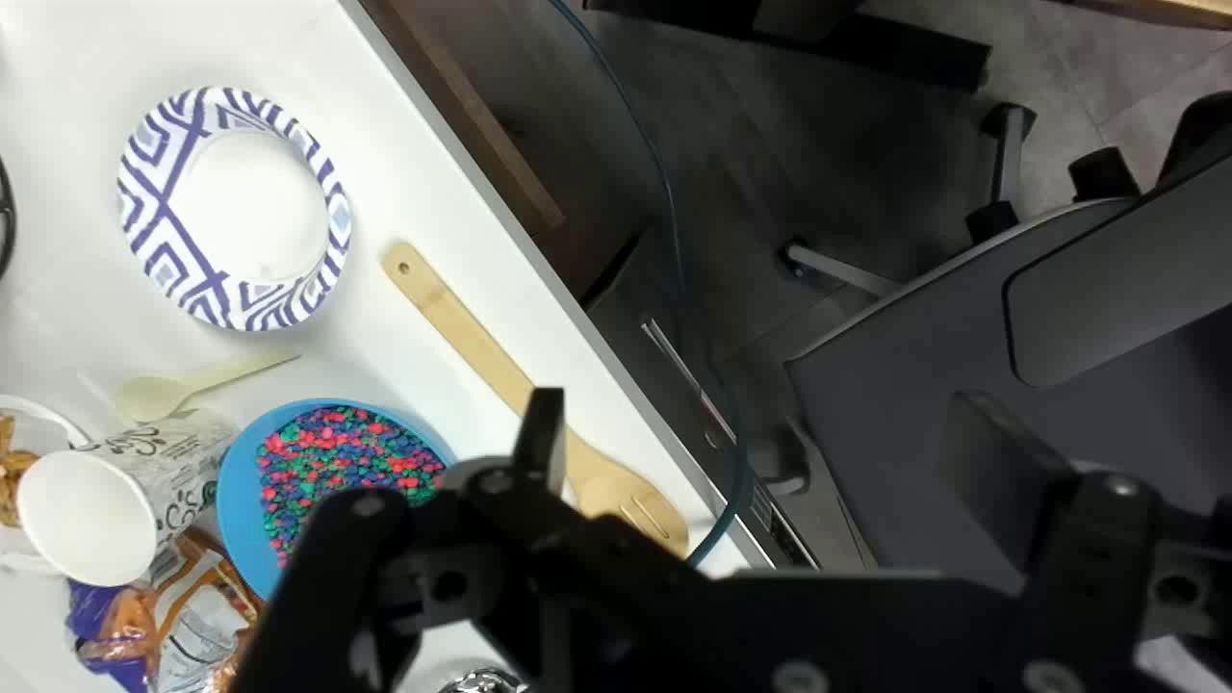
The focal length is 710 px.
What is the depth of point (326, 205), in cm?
43.1
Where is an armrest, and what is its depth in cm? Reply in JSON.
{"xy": [1127, 278], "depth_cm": 45.9}
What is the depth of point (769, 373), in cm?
125.0
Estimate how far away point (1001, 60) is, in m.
1.065
